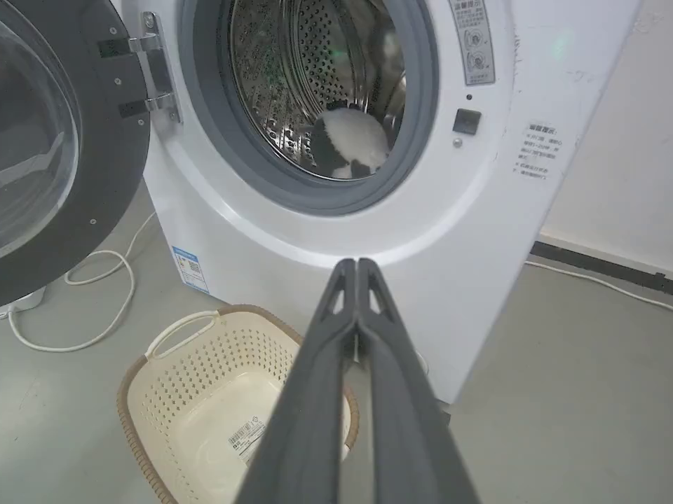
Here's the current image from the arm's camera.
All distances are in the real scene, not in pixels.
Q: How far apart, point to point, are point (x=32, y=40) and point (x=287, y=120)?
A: 0.464 m.
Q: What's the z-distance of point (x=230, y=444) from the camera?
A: 0.540 m.
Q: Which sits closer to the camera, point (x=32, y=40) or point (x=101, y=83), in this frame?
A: Point (x=32, y=40).
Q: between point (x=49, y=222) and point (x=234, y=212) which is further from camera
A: Point (x=234, y=212).
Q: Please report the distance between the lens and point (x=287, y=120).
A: 0.749 m.
